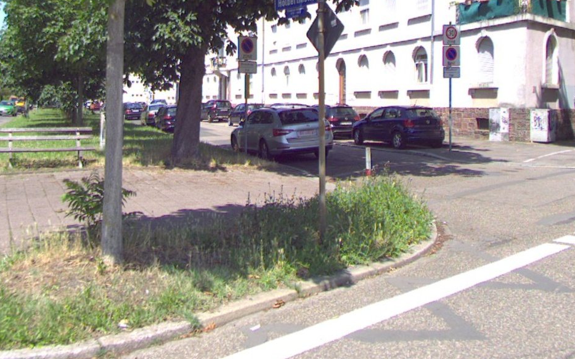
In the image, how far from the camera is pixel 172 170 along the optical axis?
12248 millimetres

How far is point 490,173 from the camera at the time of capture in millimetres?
13953

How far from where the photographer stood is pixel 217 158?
13.6 m

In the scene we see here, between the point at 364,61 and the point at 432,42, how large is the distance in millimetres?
5907

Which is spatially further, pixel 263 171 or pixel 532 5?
pixel 532 5

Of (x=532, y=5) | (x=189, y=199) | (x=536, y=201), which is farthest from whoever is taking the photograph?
(x=532, y=5)

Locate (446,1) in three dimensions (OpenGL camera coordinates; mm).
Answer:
(6213, 6813, -24782)

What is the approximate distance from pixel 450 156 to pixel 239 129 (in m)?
6.11

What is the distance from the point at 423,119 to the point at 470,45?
4.76 m

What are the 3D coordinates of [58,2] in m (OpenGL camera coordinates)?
(-7.93, 5.87, -19.92)

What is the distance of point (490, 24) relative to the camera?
22.6m

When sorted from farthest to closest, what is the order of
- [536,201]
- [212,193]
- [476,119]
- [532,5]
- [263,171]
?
[476,119] > [532,5] > [263,171] > [536,201] > [212,193]

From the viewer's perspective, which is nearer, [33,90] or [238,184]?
[238,184]

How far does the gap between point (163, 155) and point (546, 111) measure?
44.2ft

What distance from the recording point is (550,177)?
1374 centimetres

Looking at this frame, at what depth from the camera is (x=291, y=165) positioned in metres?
14.5

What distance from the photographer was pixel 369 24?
1190 inches

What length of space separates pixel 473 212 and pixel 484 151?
31.4 feet

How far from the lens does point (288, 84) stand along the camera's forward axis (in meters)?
41.4

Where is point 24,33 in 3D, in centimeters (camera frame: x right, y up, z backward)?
(-979, 518, -2132)

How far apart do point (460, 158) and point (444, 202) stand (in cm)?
776

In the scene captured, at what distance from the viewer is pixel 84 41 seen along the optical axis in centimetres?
1193

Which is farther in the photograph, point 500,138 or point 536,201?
point 500,138
